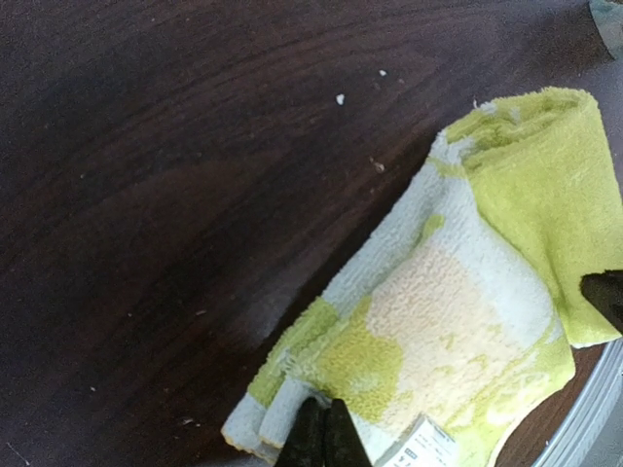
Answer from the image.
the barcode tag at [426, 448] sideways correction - Right by 39 millimetres
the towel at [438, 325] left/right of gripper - Right
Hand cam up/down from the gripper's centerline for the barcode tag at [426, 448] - Down
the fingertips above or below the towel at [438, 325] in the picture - Below
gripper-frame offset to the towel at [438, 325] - Right by 35 millimetres; up by 25 millimetres; forward by 12 millimetres
